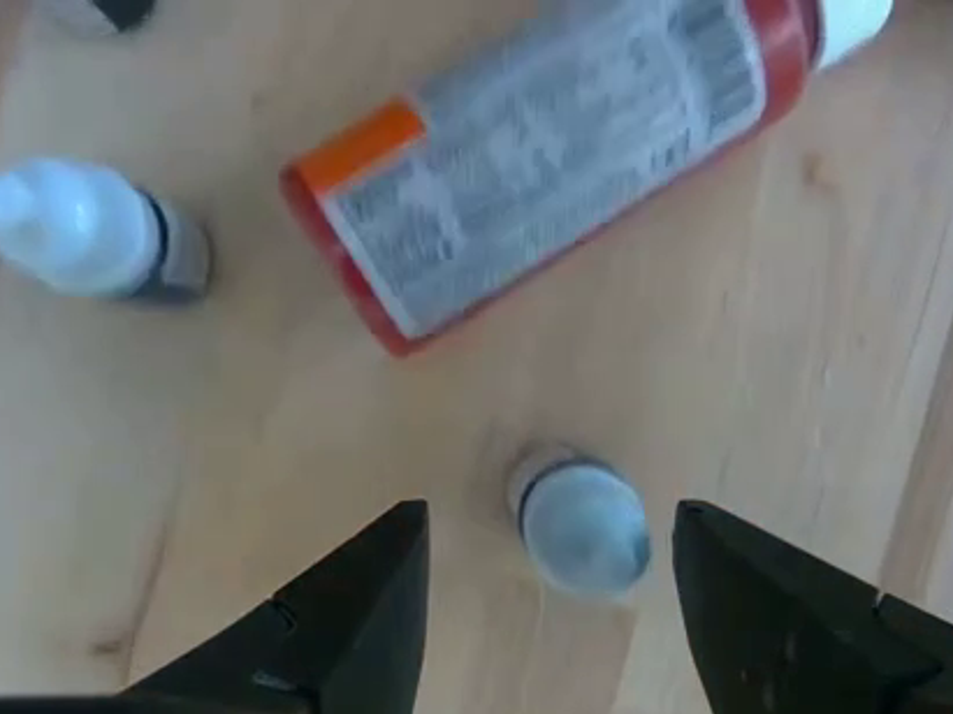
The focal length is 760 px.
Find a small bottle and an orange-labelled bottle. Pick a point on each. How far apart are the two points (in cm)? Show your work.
Small bottle: at (79, 230), depth ≈ 9.2 cm
Orange-labelled bottle: at (450, 193), depth ≈ 10.1 cm
Gap across the image ≈ 4.5 cm
Depth gap = 10.1 - 9.2 = 0.9 cm
Straight-line distance = √(gap across the image² + depth gap²) = √(4.5² + 0.9²) = 4.6 cm
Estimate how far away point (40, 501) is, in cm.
13.3
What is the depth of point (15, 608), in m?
0.13
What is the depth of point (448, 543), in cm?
13.9
